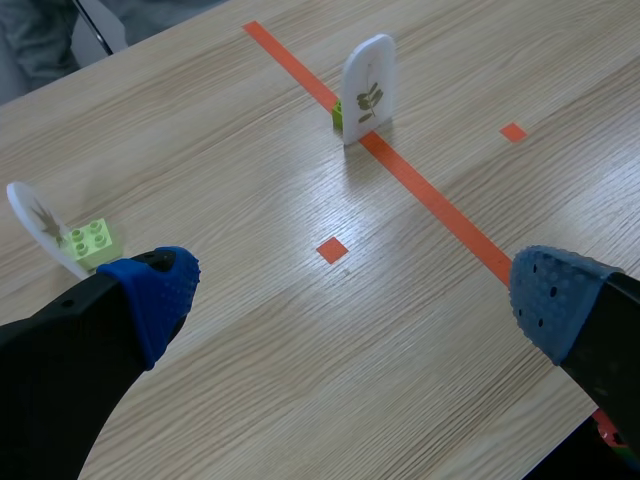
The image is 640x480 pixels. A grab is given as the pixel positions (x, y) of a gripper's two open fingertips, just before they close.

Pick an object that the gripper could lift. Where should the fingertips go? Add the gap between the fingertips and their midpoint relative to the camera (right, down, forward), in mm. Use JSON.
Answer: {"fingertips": [[325, 98], [407, 52]], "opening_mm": 88, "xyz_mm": [38, -148, 335]}

